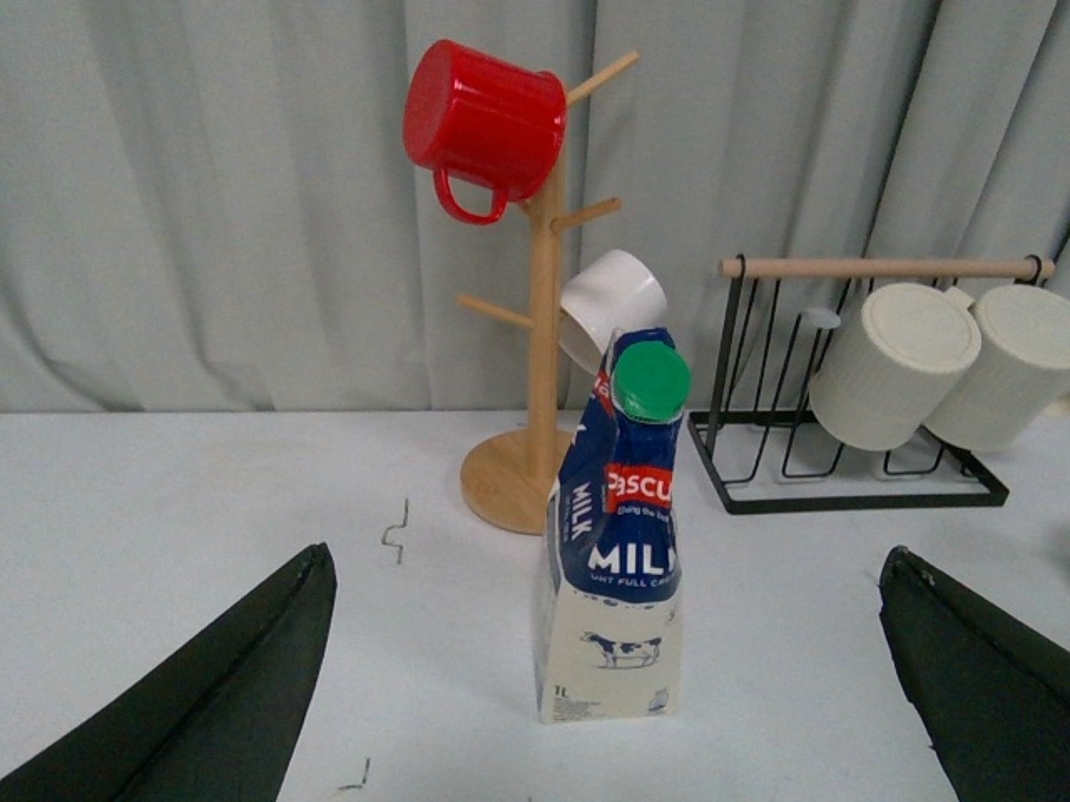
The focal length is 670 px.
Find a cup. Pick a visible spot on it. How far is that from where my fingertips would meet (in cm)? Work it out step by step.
Where the fingertips would meet: at (593, 552), depth ≈ 10.2 cm
Cup: at (485, 117), depth ≈ 34.7 cm
Ahead = object depth − fingertip depth = 34.7 − 10.2 = 24.5 cm
Right of the fingertips ≈ -3.5 cm
Down from the fingertips ≈ -17.5 cm
Total distance = √(ahead² + right² + down²) = √(24.5² + (-3.5)² + (-17.5)²) = 30.3 cm
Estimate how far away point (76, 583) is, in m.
0.439
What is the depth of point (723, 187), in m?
0.508
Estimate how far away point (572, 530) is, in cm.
31.1
